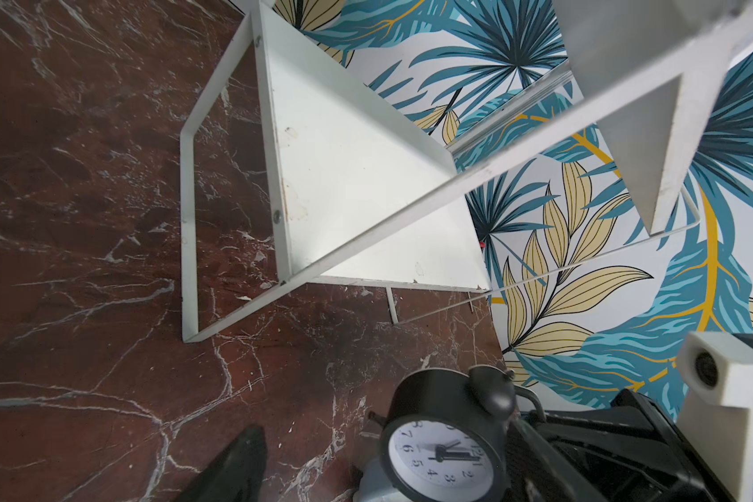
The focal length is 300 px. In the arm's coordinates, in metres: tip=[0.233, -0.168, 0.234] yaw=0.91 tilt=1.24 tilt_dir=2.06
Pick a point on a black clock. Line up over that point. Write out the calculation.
Black clock: at (449, 409)
Spot straight below the gripper: (155, 456)
Offset right in the image ≈ 0.100 m
Offset up in the image ≈ 0.022 m
Image right, in the arm's axes = (cos(yaw), sin(yaw)) = (cos(0.91), sin(0.91)) = (0.614, 0.790)
Image up, in the arm's axes = (-sin(yaw), cos(yaw)) = (-0.790, 0.614)
Move = offset right × image right + offset up × image up = 0.100 × (0.614, 0.790) + 0.022 × (-0.790, 0.614) = (0.044, 0.093) m
Goal = tip + move = (0.233, -0.168) + (0.044, 0.093) = (0.277, -0.075) m
Distance to move = √(0.044² + 0.093²) = 0.103 m
Lined up to begin with (within 0.02 m)? 0.103 ≥ 0.02, so no
